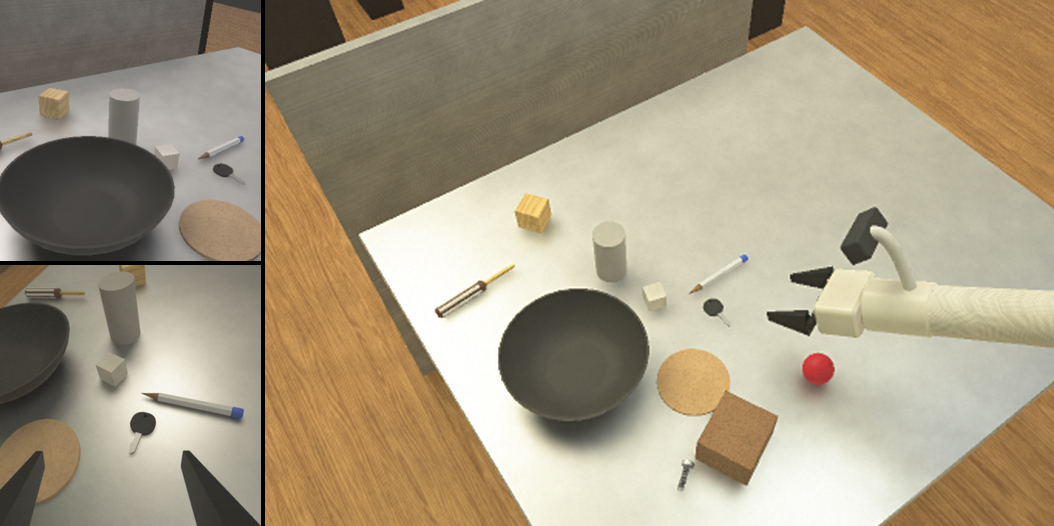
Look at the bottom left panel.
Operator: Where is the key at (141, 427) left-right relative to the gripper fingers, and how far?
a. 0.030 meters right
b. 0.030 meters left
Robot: a
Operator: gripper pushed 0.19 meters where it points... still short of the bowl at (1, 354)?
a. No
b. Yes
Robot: b
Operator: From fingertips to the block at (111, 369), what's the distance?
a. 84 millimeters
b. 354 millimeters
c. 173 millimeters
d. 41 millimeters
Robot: c
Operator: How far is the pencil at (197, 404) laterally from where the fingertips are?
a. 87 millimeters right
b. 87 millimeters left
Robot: a
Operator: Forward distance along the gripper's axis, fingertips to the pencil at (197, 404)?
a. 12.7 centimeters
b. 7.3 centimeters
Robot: a
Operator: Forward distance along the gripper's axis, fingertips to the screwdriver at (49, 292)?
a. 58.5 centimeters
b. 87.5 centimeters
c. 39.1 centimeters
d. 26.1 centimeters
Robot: c
